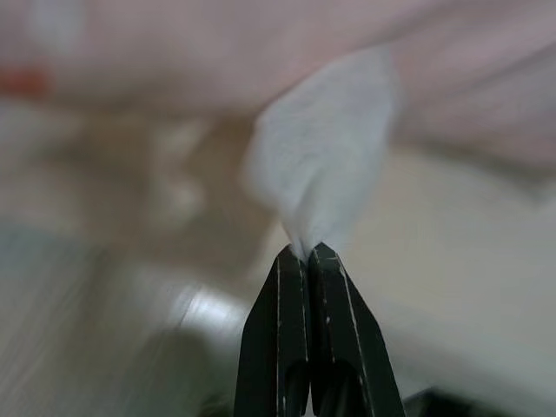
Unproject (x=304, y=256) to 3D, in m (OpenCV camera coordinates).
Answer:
(0.006, 0.013, 0.096)

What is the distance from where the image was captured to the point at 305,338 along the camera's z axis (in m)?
0.07

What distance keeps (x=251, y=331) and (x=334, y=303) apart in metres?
0.02

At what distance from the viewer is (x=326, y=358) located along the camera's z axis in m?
0.07

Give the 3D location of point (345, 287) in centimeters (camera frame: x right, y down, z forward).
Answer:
(1.5, 1.8, 8.1)

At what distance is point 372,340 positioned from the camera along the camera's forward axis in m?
0.07

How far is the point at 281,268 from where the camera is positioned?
0.09 m

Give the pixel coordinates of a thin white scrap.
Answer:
(327, 153)

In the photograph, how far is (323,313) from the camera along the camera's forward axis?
75 mm

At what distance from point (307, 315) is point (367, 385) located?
0.02 m

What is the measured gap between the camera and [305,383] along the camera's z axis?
6.7 cm

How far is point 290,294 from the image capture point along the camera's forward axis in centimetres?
7.9

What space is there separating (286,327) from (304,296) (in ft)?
0.04

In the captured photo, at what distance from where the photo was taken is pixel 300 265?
0.294ft
